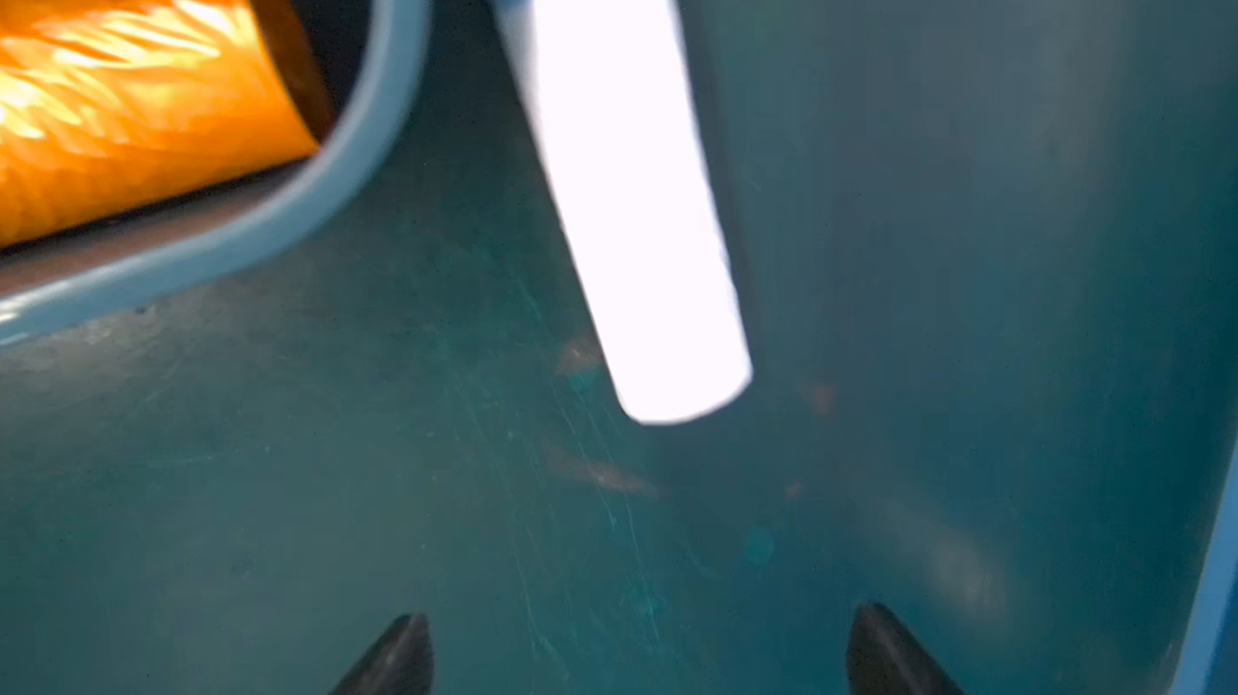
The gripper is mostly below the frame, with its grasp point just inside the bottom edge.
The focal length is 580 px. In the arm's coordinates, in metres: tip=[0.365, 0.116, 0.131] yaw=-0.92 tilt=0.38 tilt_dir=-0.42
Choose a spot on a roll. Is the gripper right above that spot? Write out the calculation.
Roll: at (613, 148)
Going straight down, the gripper lands at: (515, 384)
Offset right in the image ≈ 0.023 m
Offset up in the image ≈ 0.075 m
Image right, in the arm's axes = (cos(yaw), sin(yaw)) = (cos(-0.92), sin(-0.92)) = (0.606, -0.796)
Image up, in the arm's axes = (-sin(yaw), cos(yaw)) = (0.796, 0.606)
Move = offset right × image right + offset up × image up = 0.023 × (0.606, -0.796) + 0.075 × (0.796, 0.606) = (0.074, 0.027) m
New position = tip + move = (0.365, 0.116) + (0.074, 0.027) = (0.439, 0.143) m
Length of the move = √(0.074² + 0.027²) = 0.079 m
Lined up (within 0.02 m)? 0.079 ≥ 0.02, so no
